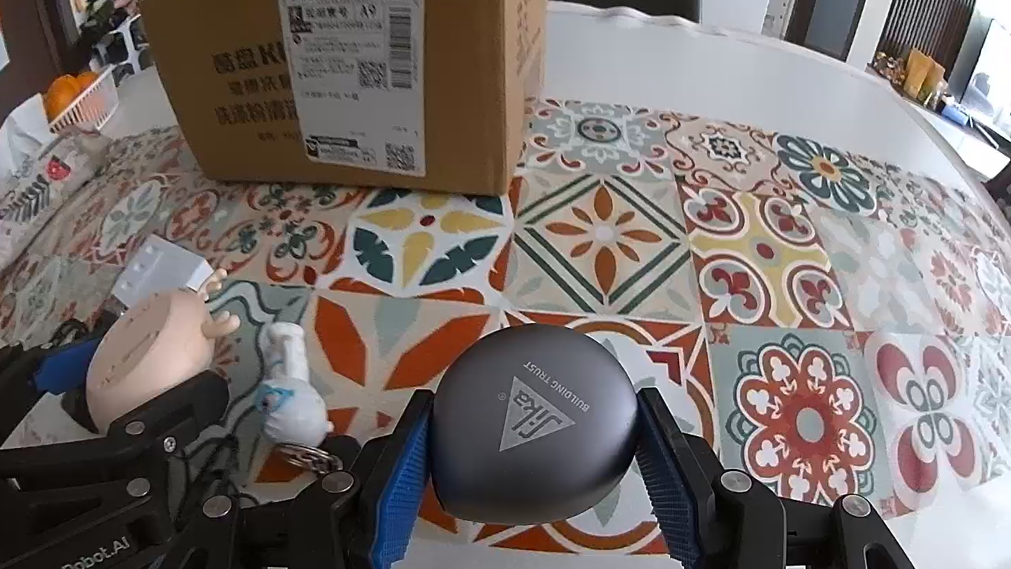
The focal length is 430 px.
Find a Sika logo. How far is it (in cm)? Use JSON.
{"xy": [530, 416], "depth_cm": 9.9}
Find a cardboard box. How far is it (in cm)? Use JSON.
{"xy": [247, 98], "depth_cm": 17.9}
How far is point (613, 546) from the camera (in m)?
0.127
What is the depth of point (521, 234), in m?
0.215
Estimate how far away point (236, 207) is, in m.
0.229
